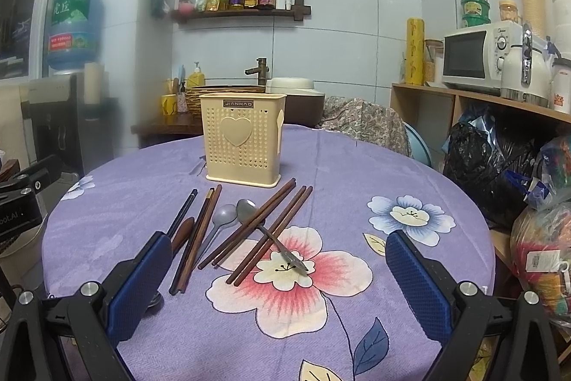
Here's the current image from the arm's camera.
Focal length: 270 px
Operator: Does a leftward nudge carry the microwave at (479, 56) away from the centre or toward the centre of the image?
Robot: toward the centre
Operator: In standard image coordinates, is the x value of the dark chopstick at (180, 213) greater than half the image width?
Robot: no
